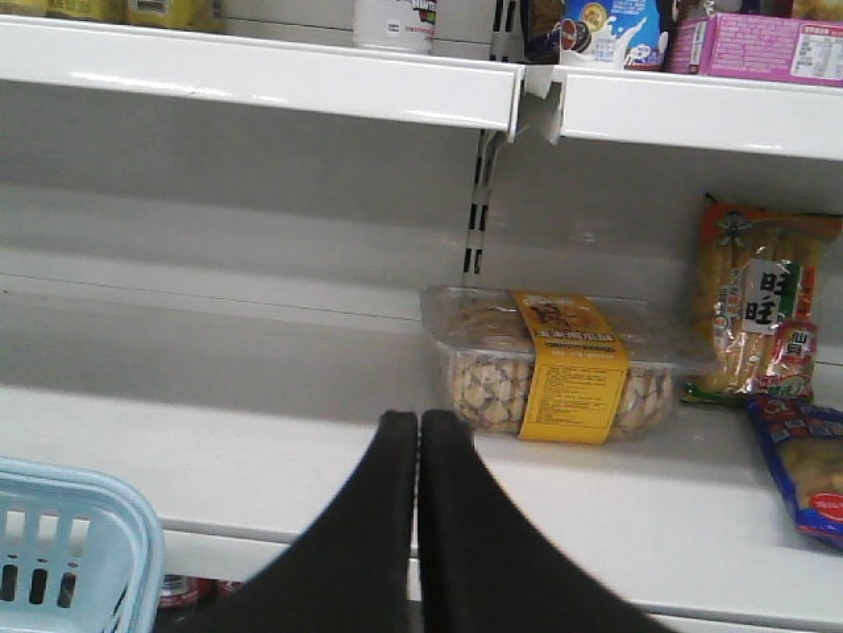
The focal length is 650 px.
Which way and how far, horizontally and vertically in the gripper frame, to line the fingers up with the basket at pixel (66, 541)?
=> left: 20.1 centimetres, down: 20.0 centimetres
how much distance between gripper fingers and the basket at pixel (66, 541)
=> 35.0 centimetres
